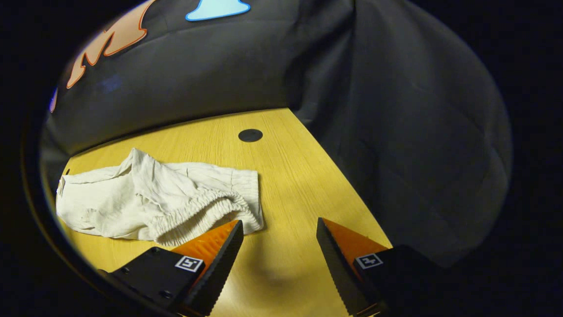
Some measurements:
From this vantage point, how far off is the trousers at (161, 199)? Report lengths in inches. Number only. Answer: 6.9
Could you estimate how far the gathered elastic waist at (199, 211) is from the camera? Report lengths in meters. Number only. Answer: 0.161
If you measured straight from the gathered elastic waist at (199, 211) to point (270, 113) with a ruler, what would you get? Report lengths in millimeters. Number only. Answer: 362
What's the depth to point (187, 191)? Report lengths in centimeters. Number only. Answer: 19.4
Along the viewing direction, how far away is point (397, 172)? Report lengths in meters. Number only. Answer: 0.361
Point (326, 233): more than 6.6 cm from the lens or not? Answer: Yes.
